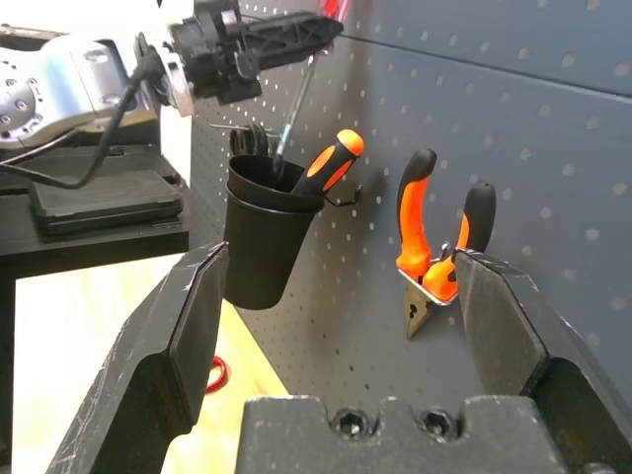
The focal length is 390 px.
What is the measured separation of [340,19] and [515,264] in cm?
24.0

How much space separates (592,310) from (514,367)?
0.149m

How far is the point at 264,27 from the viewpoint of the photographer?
281 millimetres

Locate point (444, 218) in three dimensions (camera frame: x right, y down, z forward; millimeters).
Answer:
(91, -11, 269)

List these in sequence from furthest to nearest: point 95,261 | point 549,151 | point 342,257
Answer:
point 95,261
point 342,257
point 549,151

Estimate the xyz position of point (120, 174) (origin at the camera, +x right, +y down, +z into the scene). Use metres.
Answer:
(-0.549, -0.172, 1.128)

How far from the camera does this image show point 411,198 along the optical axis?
0.223 meters

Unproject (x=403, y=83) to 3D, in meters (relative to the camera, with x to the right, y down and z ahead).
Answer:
(0.066, -0.109, 0.284)

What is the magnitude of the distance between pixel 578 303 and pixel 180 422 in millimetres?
206

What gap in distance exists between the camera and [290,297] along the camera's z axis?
0.471 metres

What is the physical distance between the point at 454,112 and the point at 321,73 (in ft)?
0.508

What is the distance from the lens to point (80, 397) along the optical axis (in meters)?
0.447

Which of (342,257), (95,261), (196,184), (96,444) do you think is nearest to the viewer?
(96,444)

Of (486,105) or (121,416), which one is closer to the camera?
(121,416)

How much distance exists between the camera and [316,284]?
41.9 cm

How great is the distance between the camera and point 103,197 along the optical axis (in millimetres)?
977

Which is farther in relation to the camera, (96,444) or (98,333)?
(98,333)

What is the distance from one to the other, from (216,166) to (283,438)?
596mm

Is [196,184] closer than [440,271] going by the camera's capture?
No

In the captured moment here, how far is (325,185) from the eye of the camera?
29.8cm

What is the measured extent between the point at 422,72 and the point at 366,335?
0.222 meters

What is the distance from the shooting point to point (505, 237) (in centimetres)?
23.4

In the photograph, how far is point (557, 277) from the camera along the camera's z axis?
21.2 centimetres
